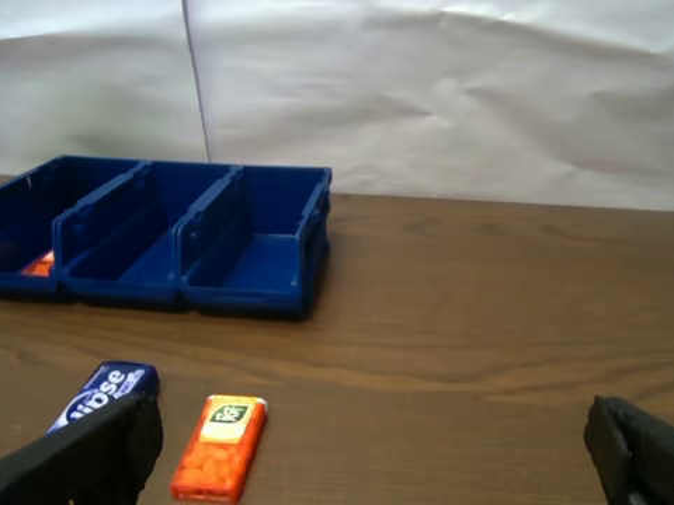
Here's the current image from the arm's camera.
L/R of the orange box at (218, 428) w.r.t. gripper - left
in-hand camera vertical offset from the tool axis to the orange box at (218, 428) - down: 14.8 centimetres
forward end effector travel left to the orange box at (218, 428) - 11.9 centimetres
